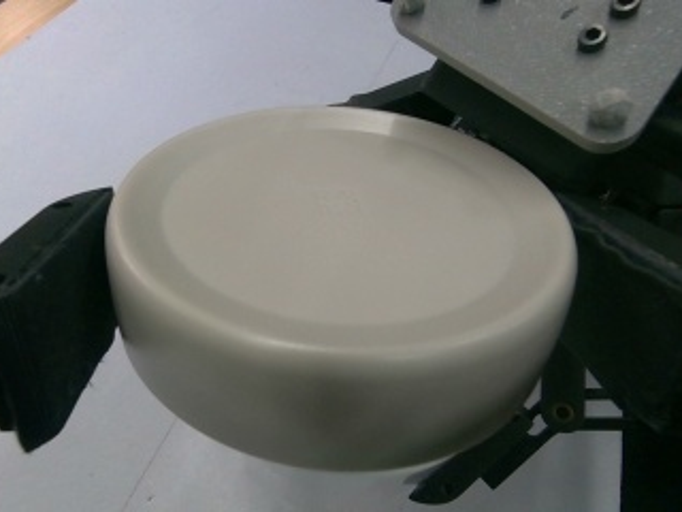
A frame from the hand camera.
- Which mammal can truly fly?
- The bat
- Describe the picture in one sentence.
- Black gripper fingers are on either side of a smooth, round, off-white object, possibly an upside-down bowl, above a pale surface.
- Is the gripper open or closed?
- Open wide, around an object
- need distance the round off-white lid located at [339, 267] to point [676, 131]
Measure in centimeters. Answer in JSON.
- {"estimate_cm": 8.1}
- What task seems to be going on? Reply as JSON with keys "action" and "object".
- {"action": "grasping or holding", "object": "round off-white dish or lid"}
